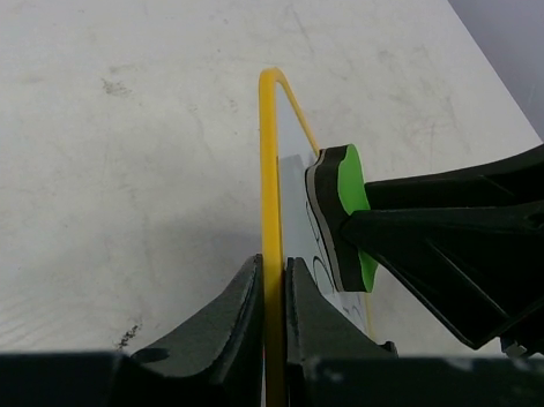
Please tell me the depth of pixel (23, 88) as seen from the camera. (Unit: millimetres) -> 286
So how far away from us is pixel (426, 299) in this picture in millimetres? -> 200
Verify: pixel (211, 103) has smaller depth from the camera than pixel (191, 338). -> no
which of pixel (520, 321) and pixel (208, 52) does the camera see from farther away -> pixel (208, 52)
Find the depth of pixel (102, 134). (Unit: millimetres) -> 301
